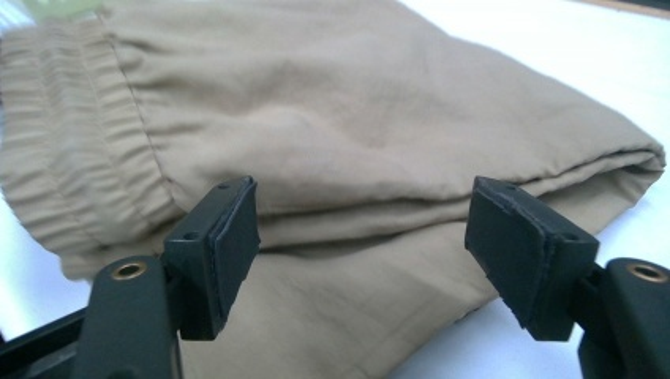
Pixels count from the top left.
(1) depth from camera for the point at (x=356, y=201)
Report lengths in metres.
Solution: approximately 0.148 metres
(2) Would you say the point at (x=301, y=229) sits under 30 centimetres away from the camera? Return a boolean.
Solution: true
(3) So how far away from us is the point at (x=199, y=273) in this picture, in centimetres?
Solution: approximately 6.7 centimetres
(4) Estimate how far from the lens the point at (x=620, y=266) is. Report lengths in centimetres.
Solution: approximately 6.3 centimetres
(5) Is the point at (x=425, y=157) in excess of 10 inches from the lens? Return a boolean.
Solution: false
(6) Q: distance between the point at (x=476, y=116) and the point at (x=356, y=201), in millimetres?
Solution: approximately 99 millimetres
